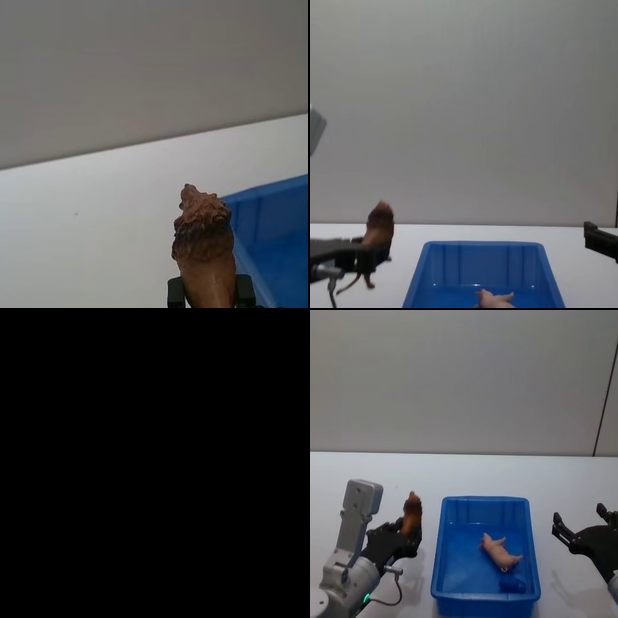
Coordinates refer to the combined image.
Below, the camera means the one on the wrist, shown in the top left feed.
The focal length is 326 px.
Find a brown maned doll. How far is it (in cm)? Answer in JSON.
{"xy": [203, 263], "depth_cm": 16.6}
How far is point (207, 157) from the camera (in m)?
0.48
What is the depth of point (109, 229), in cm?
36.0
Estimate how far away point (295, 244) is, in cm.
33.5
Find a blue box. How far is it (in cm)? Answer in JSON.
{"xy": [294, 199], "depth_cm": 31.7}
